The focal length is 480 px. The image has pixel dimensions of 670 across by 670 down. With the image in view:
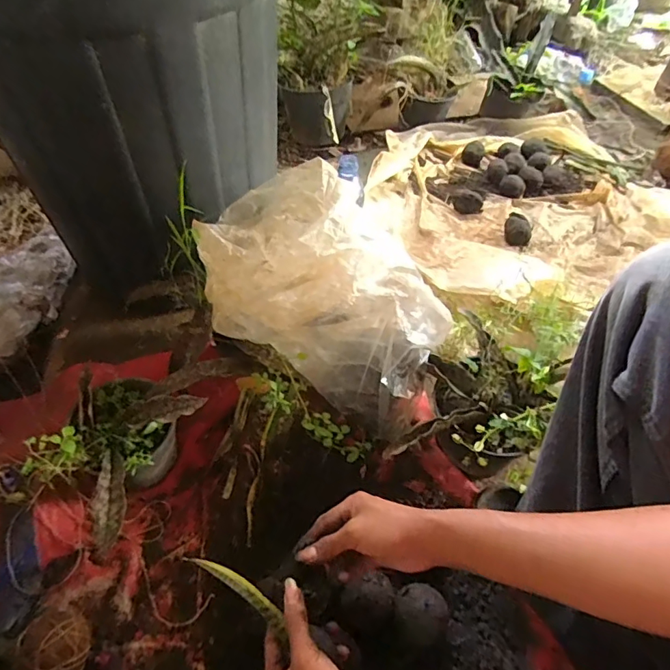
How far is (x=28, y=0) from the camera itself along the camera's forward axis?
0.443 m

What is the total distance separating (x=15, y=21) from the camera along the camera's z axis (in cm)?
46.2

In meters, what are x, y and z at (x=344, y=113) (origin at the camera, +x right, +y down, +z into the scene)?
(0.022, -0.556, 1.195)

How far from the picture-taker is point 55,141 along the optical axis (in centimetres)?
58.2

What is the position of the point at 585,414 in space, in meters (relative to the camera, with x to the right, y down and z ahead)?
(0.217, 0.069, 0.425)

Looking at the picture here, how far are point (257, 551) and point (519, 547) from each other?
33.2 cm

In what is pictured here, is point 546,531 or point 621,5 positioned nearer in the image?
point 546,531

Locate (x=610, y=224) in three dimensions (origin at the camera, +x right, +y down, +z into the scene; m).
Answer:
(0.585, -0.235, 1.036)

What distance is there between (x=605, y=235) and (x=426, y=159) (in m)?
0.431

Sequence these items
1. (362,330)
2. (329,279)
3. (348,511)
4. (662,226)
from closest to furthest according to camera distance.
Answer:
(348,511), (329,279), (362,330), (662,226)

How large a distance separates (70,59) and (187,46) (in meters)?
0.123

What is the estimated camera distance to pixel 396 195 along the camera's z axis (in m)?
1.078

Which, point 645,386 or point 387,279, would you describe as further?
point 387,279

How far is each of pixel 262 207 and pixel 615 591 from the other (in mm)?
596

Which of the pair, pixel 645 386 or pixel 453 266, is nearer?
pixel 645 386

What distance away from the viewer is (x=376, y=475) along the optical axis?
0.673 meters

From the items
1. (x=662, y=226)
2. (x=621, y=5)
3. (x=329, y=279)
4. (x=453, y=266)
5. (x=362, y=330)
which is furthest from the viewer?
(x=621, y=5)

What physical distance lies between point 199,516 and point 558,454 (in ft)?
1.431

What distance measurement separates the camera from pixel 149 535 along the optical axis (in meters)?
0.605

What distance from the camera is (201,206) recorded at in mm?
669

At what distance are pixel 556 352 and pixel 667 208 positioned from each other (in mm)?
716

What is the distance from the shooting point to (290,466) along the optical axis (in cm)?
66.7

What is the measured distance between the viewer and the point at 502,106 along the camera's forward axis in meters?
1.285
